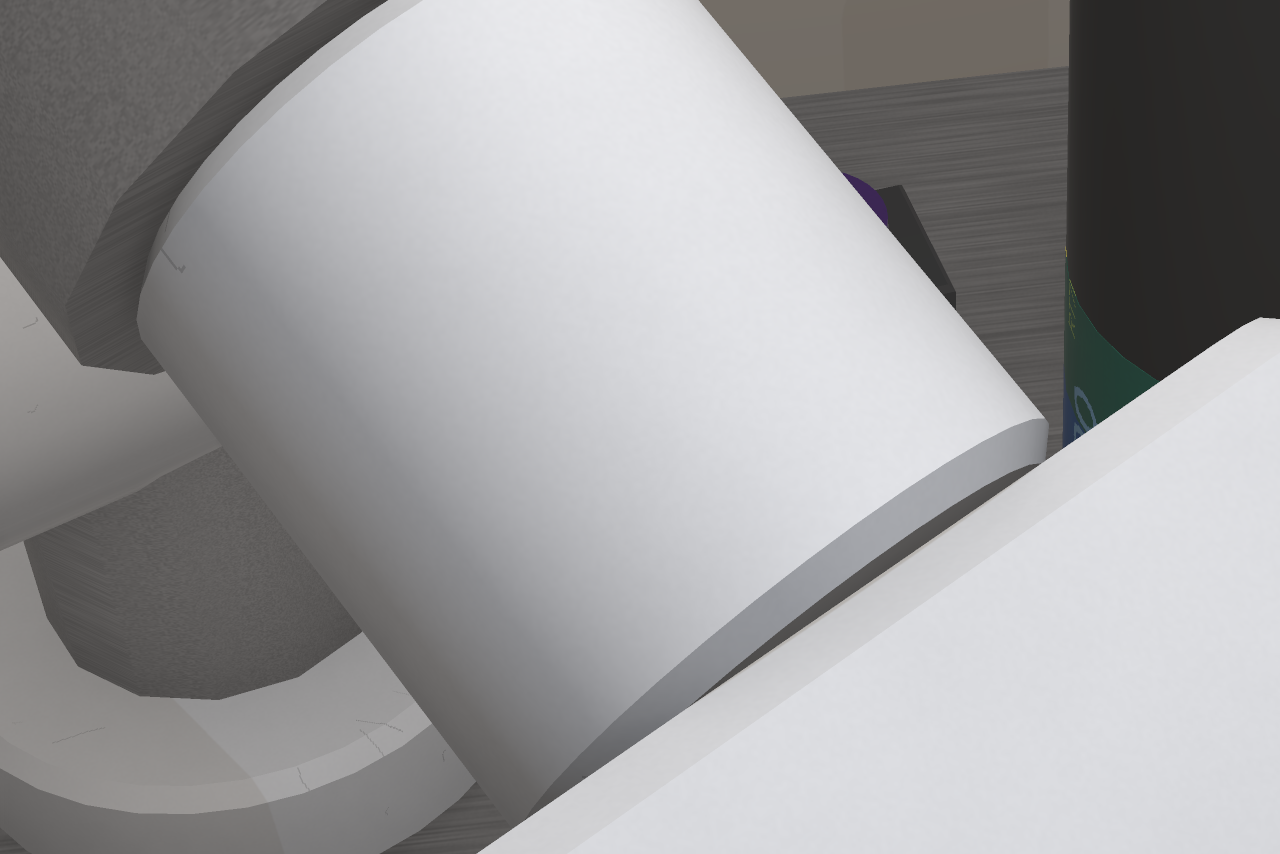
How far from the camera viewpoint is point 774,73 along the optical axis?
1010 mm

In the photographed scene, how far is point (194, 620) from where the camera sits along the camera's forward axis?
624mm

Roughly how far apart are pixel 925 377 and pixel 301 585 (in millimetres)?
368

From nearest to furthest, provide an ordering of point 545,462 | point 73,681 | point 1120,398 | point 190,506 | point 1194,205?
point 545,462
point 1194,205
point 1120,398
point 190,506
point 73,681

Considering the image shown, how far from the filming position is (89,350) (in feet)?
1.001

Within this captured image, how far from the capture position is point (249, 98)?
0.914ft

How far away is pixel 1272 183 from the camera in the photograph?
470 mm

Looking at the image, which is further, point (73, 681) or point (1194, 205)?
point (73, 681)

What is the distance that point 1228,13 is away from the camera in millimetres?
454

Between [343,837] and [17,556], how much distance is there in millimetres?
102

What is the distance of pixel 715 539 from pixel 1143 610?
43 millimetres

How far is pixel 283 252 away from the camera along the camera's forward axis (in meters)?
0.278

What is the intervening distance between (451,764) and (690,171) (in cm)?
38.5

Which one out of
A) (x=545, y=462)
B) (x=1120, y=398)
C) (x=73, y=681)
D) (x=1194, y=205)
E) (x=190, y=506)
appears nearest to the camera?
(x=545, y=462)

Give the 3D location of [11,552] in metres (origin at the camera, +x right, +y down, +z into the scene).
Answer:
(-0.138, 0.028, 0.678)

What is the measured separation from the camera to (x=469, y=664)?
0.910 ft

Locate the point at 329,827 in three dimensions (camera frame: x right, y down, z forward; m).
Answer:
(-0.064, 0.082, 0.634)

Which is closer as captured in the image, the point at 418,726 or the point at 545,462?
the point at 545,462

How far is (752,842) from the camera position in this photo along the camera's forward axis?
0.259 m

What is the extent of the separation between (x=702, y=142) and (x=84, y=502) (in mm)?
326

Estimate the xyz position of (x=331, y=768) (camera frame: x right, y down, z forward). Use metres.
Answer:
(-0.063, 0.069, 0.626)

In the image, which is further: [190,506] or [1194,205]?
[190,506]
